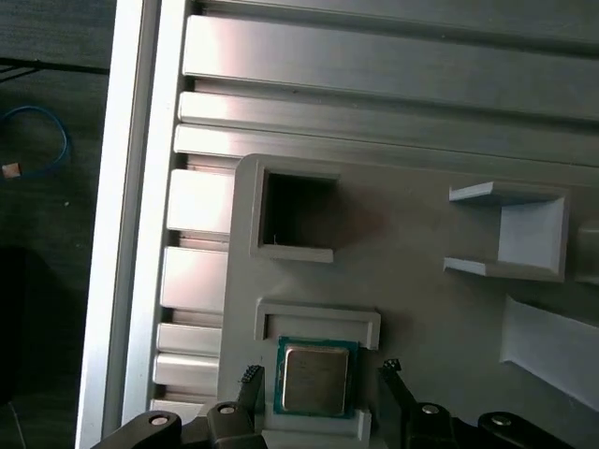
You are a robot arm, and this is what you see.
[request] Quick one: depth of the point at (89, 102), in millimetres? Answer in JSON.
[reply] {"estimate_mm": 1043}
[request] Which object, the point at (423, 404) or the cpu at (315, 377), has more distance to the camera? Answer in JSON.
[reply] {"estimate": "cpu at (315, 377)"}
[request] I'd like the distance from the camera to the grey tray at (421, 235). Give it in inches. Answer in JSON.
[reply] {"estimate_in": 7.3}
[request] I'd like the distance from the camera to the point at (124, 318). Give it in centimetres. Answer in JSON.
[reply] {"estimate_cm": 19.4}
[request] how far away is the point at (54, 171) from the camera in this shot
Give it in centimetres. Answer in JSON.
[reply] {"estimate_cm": 104.2}
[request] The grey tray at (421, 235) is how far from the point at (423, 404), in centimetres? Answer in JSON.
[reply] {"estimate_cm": 8.9}
